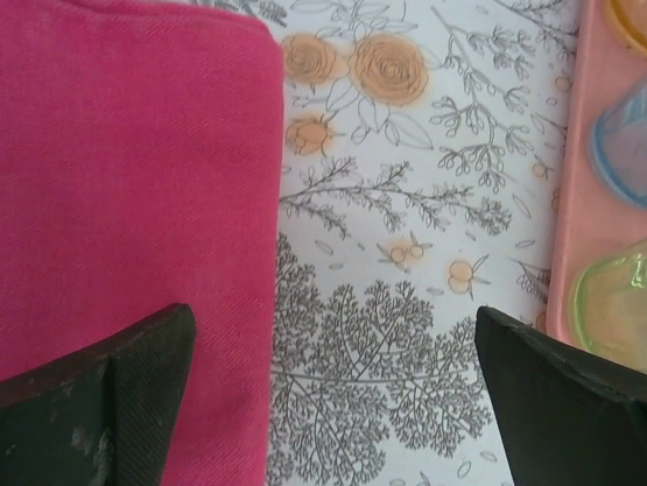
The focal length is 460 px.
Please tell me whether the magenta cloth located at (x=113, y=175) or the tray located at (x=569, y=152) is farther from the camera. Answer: The tray, by depth.
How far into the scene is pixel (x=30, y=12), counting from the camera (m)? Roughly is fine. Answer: Close to 0.15 meters.
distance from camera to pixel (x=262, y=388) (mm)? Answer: Depth: 166 millimeters.
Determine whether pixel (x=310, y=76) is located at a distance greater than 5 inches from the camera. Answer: yes
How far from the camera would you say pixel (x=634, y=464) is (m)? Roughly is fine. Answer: Roughly 0.07 meters from the viewpoint.
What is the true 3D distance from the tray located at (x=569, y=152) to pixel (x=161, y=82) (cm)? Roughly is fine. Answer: I get 19 centimeters.
